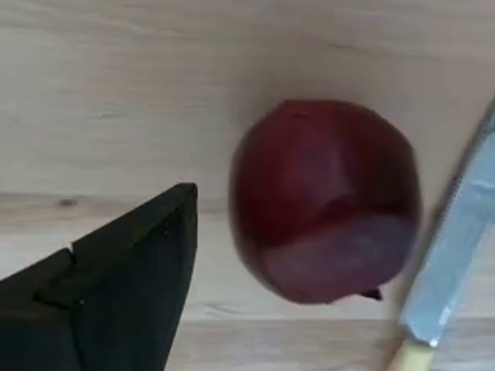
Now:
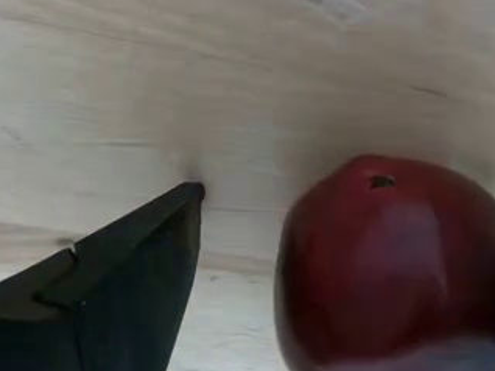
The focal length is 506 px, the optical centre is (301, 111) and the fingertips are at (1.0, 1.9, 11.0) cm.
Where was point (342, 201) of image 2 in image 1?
[272, 137]
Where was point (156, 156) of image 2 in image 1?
[130, 123]
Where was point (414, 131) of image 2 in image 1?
[332, 78]
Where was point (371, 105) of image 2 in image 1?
[293, 60]
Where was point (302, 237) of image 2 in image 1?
[246, 170]
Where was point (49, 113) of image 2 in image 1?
[40, 97]
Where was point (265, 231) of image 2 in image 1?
[218, 170]
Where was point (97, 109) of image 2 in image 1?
[77, 90]
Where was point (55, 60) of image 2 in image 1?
[38, 54]
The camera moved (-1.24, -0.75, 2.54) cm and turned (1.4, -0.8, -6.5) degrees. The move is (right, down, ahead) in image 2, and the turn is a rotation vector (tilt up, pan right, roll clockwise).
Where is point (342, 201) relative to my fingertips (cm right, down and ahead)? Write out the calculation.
In image 1: (272, 137)
Lens distortion: small
Corrected for the turn = (272, 137) rotated by (-1.4, 0.8, 6.5) degrees = (276, 146)
Shift in x = 276 - 342 = -66 px
Pixels from centre = 276 - 301 = -25 px
Depth = (focal length * move right - pixels from centre * move ahead) / shift = (506 * (-1.24) - (-25) * 2.54) / (-66) = (-627.44 - (-63.5)) / (-66) = -563.94 / (-66) = 8.5 cm
Right of the camera = (x - centre x) * depth / focal length = (342 - 301) * 8.5 / 506 = 0.7 cm
Down from the camera = (y - centre y) * depth / focal length = (201 - 111) * 8.5 / 506 = 1.5 cm
Offset = (right, down, depth) - fingertips = (0.7, 1.5, 8.5) - (1.0, 1.9, 11.0) = (-0.3, -0.4, -2.5) cm
Would the fingertips close on that exact spot? maybe
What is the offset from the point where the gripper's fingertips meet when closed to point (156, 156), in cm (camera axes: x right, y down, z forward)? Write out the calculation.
In image 1: (130, 123)
Lens distortion: small
Corrected for the turn = (130, 123) rotated by (-1.4, 0.8, 6.5) degrees = (137, 116)
Shift in y = 116 - 156 = -40 px
Pixels from centre = 116 - 111 = 5 px
Depth = (focal length * move down - pixels from centre * move ahead) / shift = (506 * (-0.75) - 5 * 2.54) / (-40) = (-379.5 - 12.7) / (-40) = -392.2 / (-40) = 9.8 cm
Right of the camera = (x - centre x) * depth / focal length = (156 - 301) * 9.8 / 506 = -2.8 cm
Down from the camera = (y - centre y) * depth / focal length = (156 - 111) * 9.8 / 506 = 0.9 cm
Offset = (right, down, depth) - fingertips = (-2.8, 0.9, 9.8) - (1.0, 1.9, 11.0) = (-3.8, -1.0, -1.2) cm
Would the fingertips close on that exact spot? maybe
